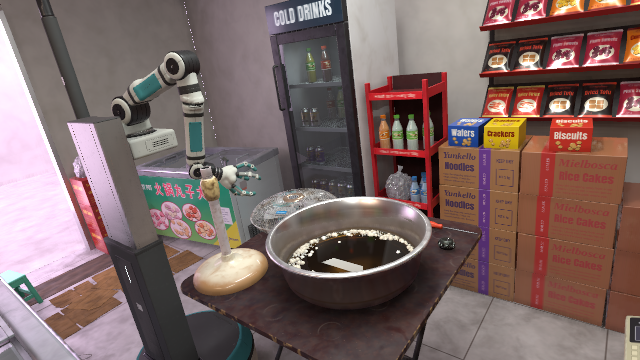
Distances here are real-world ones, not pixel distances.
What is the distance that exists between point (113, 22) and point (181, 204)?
6.370 feet

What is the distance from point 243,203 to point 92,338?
1.394 meters

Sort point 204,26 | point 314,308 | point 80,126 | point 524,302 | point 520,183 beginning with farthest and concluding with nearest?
point 204,26
point 524,302
point 520,183
point 80,126
point 314,308

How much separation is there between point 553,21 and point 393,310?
6.260 ft

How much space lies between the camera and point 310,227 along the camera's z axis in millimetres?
1573

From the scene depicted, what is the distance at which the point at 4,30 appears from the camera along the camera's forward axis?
3027mm

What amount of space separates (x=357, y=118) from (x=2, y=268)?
375.8 cm

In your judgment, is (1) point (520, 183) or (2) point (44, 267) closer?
(1) point (520, 183)

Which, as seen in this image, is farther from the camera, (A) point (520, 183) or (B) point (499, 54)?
(B) point (499, 54)

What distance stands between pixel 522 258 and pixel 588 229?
370 millimetres

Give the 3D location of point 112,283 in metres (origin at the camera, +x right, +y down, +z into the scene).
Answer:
(-1.691, 0.844, 3.042)

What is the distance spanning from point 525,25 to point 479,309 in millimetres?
1680

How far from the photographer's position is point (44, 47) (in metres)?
3.246

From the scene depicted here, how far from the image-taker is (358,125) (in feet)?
7.379

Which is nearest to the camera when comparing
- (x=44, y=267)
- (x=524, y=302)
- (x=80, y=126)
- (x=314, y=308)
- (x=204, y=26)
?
(x=314, y=308)

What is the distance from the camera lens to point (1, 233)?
177.17 inches

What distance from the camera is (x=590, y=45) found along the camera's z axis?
6.768 ft

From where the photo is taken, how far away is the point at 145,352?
185.4 centimetres

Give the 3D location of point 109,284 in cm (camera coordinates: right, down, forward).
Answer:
(-171.1, 85.0, 303.4)

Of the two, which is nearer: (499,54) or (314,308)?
(314,308)

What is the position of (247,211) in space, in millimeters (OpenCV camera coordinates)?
(-627, 273, 3229)

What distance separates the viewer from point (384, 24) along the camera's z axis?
2363 millimetres

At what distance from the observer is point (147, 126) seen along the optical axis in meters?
1.605
